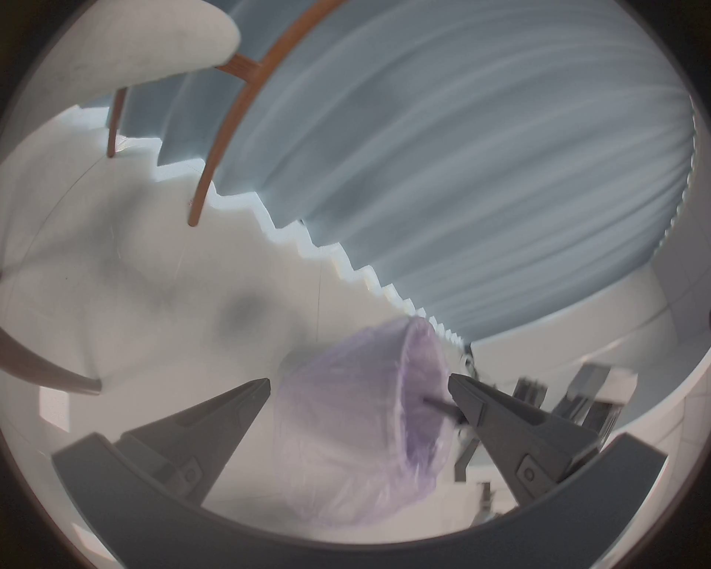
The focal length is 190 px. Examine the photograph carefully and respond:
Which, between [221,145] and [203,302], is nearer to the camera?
[221,145]

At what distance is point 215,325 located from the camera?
0.364 m

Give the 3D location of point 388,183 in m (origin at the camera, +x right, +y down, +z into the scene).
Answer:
(0.090, -0.282, 0.485)

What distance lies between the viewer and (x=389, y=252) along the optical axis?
28.07 inches

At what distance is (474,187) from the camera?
1.642 ft

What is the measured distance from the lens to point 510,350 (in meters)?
1.701

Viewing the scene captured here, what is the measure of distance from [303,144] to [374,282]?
694mm

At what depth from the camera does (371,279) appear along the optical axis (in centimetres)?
96.0

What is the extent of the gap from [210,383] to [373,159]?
2.172ft

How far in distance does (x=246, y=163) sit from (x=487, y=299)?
4.717 ft

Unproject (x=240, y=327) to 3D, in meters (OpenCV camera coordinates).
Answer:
(-0.274, 0.098, 0.408)

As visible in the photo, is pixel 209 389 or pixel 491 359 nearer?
pixel 209 389

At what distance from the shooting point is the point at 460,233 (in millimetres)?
684

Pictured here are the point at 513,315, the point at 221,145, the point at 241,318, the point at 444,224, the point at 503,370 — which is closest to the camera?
the point at 221,145

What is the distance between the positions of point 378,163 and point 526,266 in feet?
3.113

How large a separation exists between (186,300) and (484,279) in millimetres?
1236

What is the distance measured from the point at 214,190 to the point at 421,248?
0.777 meters

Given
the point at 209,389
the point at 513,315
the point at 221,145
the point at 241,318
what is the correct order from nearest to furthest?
1. the point at 221,145
2. the point at 209,389
3. the point at 241,318
4. the point at 513,315

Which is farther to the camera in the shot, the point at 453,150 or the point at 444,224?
the point at 444,224

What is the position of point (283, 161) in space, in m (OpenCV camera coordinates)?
(-0.206, -0.352, 0.464)

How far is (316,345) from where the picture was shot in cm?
57.0

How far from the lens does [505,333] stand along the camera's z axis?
5.876 ft

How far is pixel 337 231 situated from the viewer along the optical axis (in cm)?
61.3
